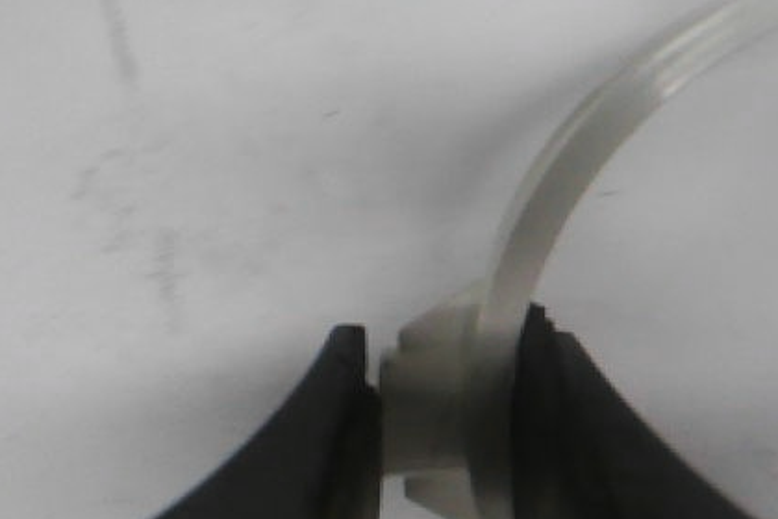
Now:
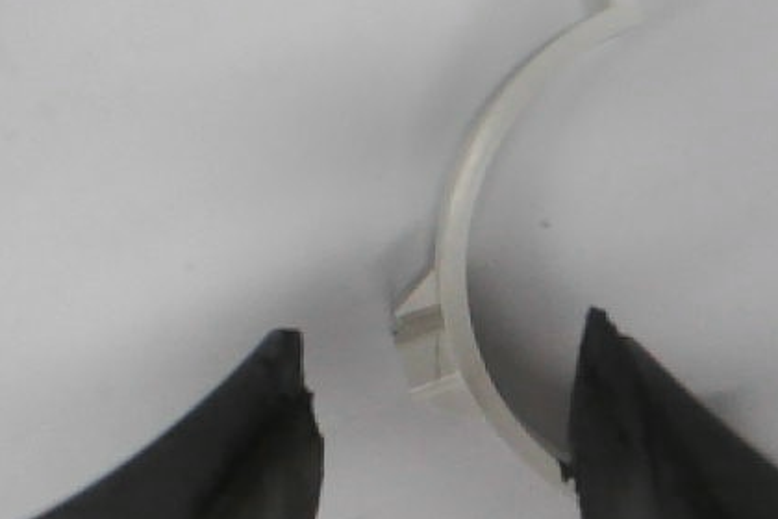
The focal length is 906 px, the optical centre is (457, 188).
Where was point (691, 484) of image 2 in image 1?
on the gripper
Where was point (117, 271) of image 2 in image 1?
out of view
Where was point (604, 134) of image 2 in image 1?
out of view
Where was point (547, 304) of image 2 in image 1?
out of view
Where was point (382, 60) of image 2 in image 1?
out of view
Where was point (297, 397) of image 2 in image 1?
on the gripper
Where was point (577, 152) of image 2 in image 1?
out of view
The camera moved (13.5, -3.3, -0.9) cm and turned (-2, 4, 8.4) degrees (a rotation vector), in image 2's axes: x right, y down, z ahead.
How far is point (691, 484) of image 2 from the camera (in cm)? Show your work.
Match in image 1: it moves with the camera, so can't triangulate
Depth by eye ~ 8.5 cm
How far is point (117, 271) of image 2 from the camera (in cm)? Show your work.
Match in image 1: out of view, so can't triangulate
Depth by eye ~ 20.8 cm
